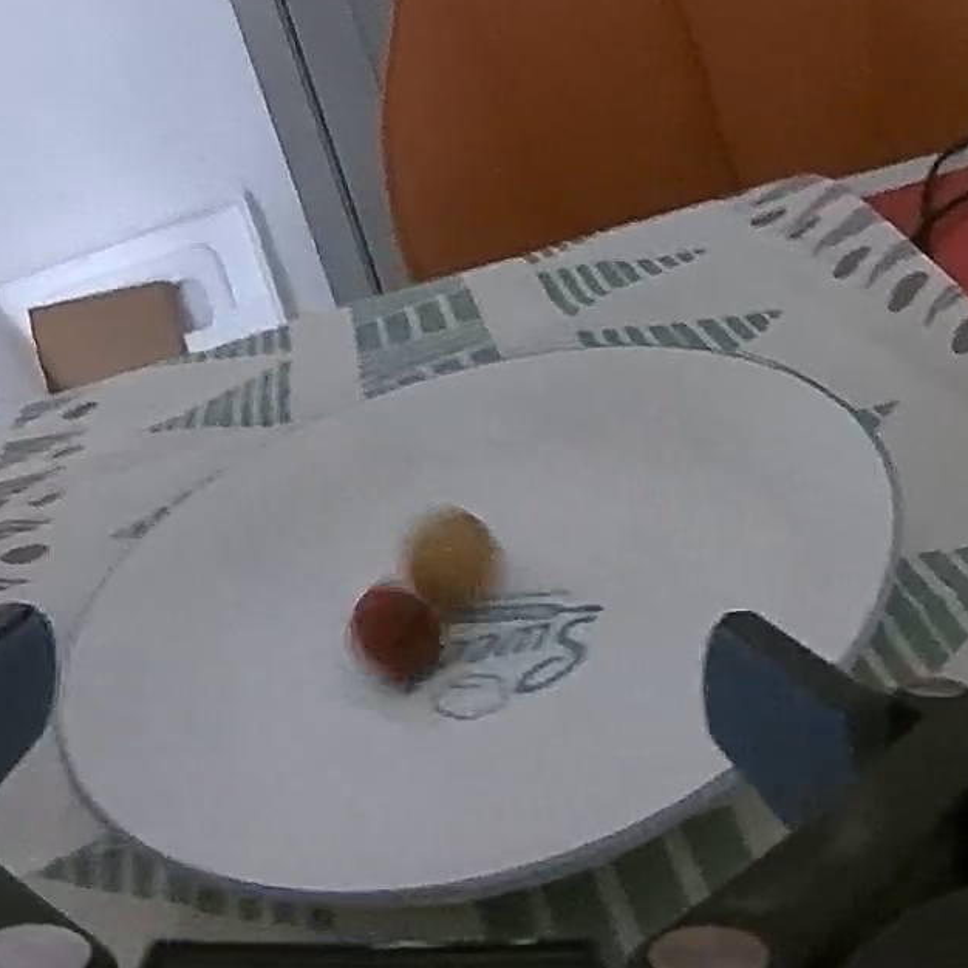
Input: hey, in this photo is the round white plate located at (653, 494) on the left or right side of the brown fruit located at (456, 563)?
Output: right
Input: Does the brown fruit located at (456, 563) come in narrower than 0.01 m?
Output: no
